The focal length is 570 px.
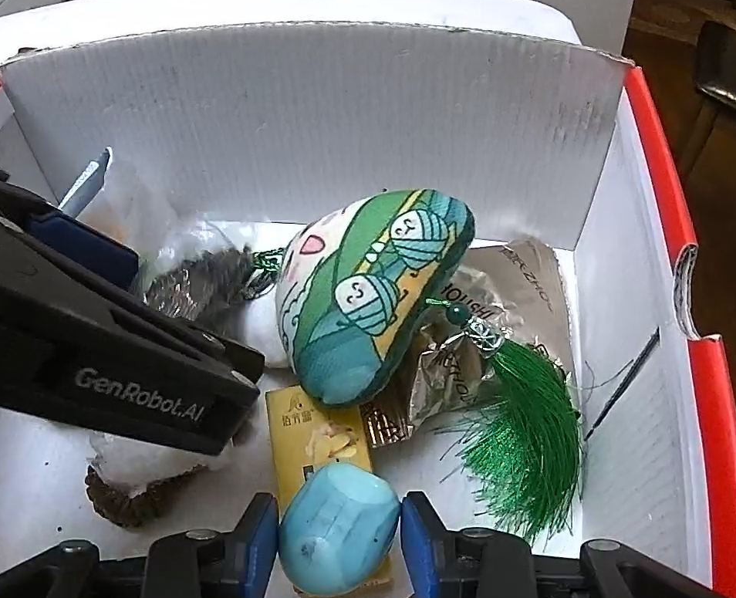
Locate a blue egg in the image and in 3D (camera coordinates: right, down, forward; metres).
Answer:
[337,538], at (-0.007, 0.056, 0.128)

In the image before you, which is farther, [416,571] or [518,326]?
[518,326]

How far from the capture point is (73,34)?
0.46 meters

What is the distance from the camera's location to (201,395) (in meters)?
0.12

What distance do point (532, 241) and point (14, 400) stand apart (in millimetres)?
220

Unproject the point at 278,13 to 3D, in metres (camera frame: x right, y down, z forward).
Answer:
(-0.070, -0.240, 0.438)

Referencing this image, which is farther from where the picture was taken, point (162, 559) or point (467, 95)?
point (467, 95)

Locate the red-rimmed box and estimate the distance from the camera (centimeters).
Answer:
[661, 164], 15.6 centimeters

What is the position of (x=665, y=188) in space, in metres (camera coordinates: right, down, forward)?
(0.086, -0.034, 0.151)

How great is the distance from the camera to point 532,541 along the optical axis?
0.19 m

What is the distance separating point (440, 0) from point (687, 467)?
438 millimetres

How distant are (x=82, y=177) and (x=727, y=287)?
1.41m

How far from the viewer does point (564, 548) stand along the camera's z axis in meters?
0.19

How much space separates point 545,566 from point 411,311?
10.1cm

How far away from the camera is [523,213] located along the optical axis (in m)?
0.26

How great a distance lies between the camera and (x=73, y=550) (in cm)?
7.8

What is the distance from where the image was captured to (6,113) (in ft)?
0.74

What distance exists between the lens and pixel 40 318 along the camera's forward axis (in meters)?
0.08

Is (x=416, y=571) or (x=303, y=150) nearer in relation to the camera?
(x=416, y=571)
